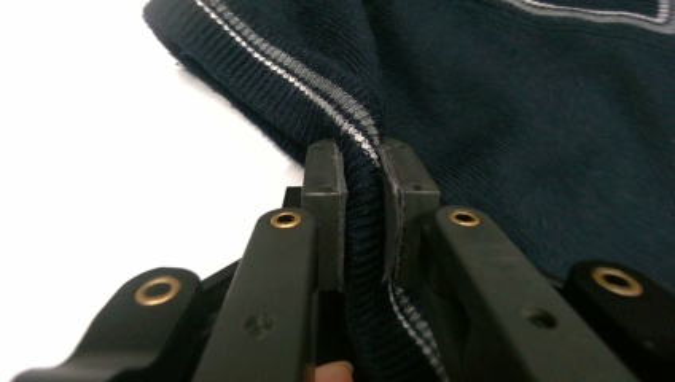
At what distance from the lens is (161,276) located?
6.3 centimetres

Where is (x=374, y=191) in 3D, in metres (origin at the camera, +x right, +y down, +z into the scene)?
(0.011, 0.000, 0.097)

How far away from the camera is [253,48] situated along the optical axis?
120 millimetres

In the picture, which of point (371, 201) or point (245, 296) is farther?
point (371, 201)

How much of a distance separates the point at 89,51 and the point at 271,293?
0.478ft

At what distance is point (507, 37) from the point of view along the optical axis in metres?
0.153

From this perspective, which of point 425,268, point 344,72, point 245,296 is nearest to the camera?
point 245,296

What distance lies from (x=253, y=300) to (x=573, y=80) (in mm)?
179

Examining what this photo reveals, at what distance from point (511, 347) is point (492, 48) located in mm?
139

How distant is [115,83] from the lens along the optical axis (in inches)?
5.41

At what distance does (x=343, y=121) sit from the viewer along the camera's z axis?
0.108 m

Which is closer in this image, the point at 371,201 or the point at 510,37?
the point at 371,201

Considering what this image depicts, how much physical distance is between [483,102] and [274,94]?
0.269 feet

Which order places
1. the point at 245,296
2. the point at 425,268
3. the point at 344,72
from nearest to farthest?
the point at 245,296 → the point at 425,268 → the point at 344,72

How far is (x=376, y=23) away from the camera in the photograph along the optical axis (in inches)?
5.57

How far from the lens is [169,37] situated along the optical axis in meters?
0.134

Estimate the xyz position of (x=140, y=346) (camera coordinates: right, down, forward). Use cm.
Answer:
(-2.8, 2.3, 5.0)

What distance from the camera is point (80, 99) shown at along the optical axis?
133 mm

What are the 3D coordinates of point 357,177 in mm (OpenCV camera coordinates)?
(6, -4, 101)

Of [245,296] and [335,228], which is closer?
[245,296]

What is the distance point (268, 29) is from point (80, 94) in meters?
0.079

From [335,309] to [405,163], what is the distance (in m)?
0.047

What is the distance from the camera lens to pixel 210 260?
0.117m
